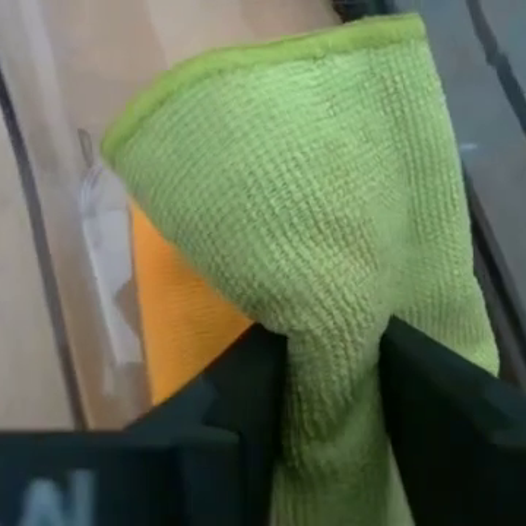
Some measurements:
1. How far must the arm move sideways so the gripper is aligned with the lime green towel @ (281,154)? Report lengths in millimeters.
From here, 11 mm left.
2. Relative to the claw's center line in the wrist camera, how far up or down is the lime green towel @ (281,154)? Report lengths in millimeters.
Roughly 44 mm up.
